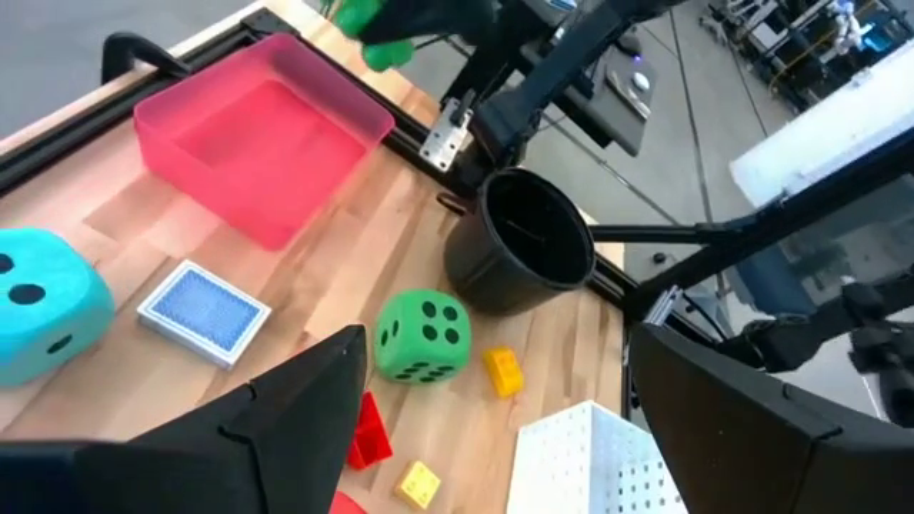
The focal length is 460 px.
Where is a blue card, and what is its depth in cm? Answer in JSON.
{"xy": [204, 310], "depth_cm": 41.7}
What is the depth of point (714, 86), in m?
5.119
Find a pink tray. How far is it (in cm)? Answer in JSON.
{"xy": [264, 136], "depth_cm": 57.7}
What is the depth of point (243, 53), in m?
0.557
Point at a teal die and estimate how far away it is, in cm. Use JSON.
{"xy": [44, 309], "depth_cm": 30.3}
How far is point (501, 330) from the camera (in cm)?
62.8
